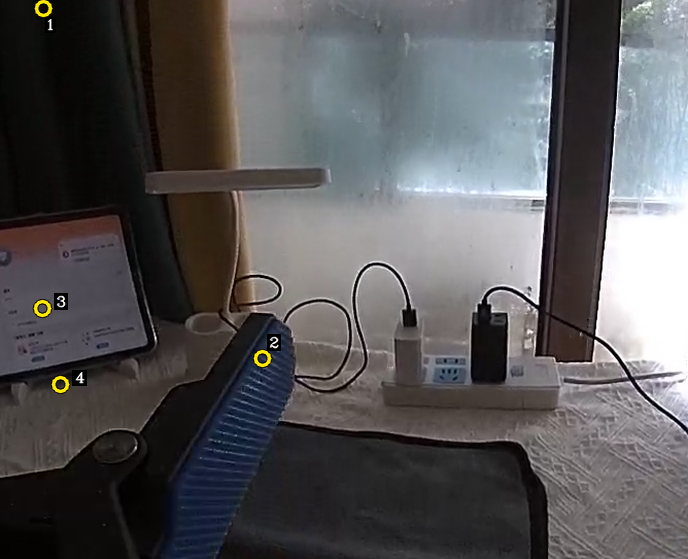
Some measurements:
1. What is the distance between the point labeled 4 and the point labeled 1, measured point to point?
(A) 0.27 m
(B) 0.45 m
B
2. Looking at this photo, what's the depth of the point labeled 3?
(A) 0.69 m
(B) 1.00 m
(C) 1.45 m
A
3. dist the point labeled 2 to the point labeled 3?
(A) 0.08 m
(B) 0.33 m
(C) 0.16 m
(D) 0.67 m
D
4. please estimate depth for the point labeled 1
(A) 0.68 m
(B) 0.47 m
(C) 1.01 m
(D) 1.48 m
A
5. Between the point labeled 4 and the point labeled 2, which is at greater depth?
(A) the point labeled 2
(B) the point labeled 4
B
